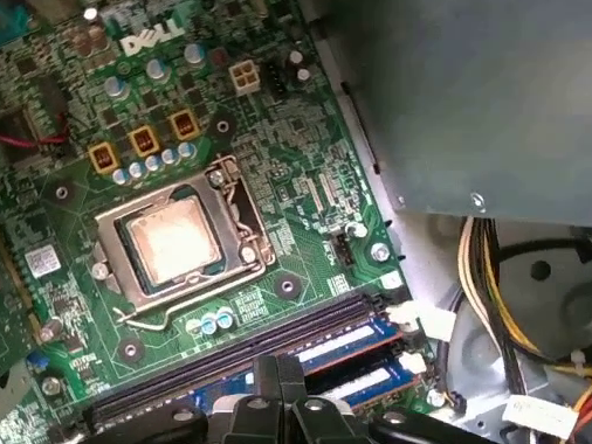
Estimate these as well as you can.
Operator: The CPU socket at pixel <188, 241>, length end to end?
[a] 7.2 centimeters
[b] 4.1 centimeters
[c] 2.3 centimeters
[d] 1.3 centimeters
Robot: a
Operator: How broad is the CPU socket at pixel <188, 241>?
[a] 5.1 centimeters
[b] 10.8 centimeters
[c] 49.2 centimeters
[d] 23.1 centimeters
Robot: a
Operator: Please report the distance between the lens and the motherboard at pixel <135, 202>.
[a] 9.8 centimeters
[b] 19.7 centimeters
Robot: b
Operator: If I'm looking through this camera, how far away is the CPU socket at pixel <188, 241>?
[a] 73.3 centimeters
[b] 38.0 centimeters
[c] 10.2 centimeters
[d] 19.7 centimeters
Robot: d
